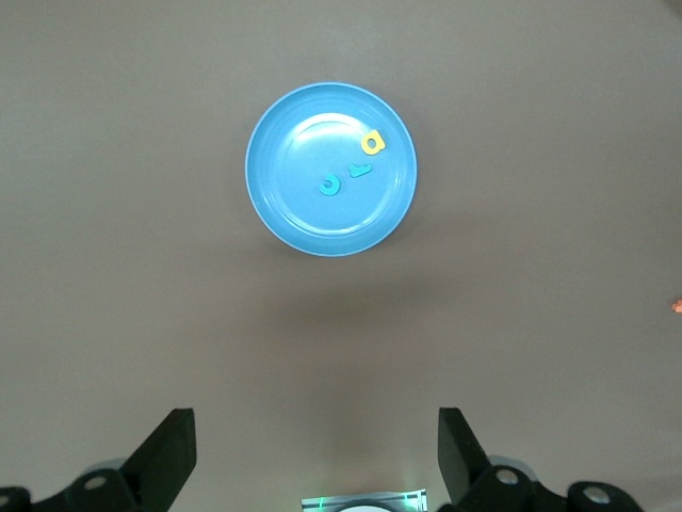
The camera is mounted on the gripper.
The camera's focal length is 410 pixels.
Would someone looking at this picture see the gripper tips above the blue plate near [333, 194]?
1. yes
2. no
2
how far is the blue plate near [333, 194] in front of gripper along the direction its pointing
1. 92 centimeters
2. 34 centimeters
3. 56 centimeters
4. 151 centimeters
2
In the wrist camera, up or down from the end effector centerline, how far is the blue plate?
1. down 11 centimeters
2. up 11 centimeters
2
